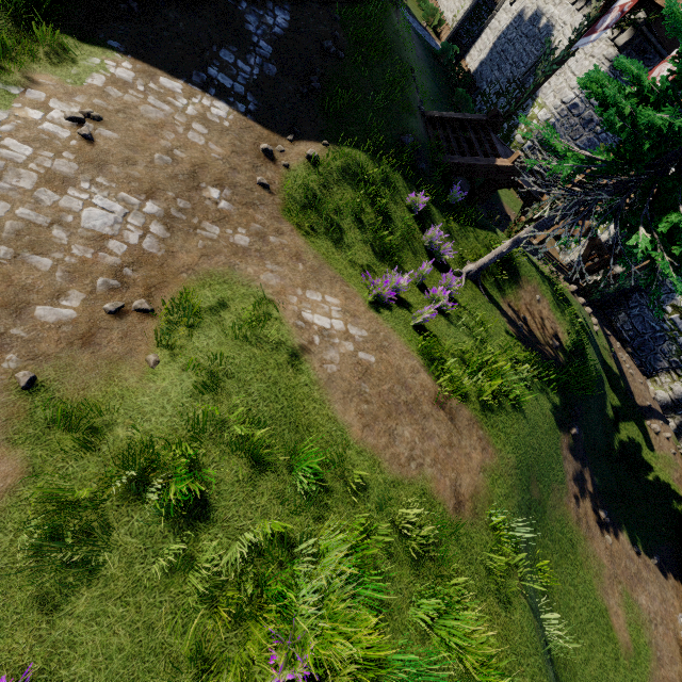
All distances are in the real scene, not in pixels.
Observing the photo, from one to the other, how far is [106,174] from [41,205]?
1128mm

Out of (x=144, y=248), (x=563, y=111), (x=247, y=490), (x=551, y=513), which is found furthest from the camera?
(x=563, y=111)

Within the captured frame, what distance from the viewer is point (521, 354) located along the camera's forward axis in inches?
360

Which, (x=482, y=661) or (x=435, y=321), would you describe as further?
(x=435, y=321)

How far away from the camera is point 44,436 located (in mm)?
3828

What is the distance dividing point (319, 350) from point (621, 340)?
18.1m

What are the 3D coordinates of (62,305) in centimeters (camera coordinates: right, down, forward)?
(-370, -47, 453)

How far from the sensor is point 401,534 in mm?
4699

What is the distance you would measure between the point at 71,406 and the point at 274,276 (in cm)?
372

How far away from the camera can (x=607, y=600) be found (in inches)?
318

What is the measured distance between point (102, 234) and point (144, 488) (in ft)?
12.4

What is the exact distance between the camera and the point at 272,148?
782cm

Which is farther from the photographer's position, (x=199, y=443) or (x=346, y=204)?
(x=346, y=204)

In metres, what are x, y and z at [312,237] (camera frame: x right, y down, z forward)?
(-0.64, -2.35, 7.71)

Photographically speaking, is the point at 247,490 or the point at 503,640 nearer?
the point at 247,490

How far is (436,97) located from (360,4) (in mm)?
12244

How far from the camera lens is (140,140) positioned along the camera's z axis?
611 cm

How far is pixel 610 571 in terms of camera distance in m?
8.55

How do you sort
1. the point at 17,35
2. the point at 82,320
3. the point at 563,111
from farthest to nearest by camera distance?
the point at 563,111 → the point at 17,35 → the point at 82,320

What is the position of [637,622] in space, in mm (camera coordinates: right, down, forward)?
(7139, 6780, 8203)

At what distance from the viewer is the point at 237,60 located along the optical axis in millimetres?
8016

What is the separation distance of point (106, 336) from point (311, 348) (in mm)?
2917

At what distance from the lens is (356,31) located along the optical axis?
32.4 ft
